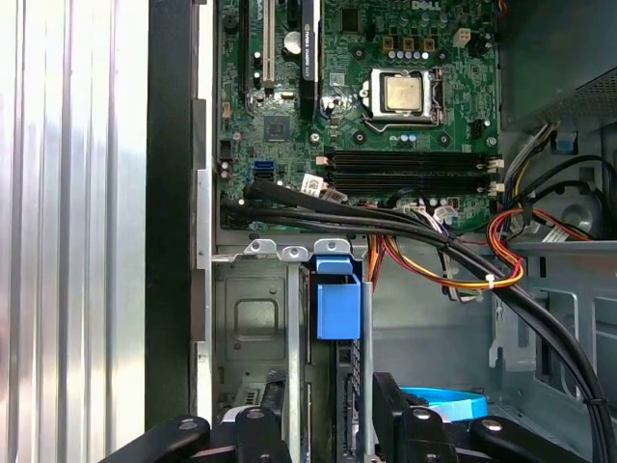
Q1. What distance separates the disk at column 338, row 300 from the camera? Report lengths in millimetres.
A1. Roughly 182mm.

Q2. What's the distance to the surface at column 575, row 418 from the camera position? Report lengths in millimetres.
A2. It's 253mm away.

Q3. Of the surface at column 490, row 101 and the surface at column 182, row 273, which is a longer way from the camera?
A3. My answer is the surface at column 490, row 101.

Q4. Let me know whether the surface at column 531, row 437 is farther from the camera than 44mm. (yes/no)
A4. yes

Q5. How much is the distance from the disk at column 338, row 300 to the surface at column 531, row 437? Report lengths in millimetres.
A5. Approximately 97mm.

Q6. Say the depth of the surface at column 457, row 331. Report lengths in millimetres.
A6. Around 347mm.

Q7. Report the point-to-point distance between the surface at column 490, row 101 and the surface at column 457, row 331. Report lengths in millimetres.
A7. 210mm or so.

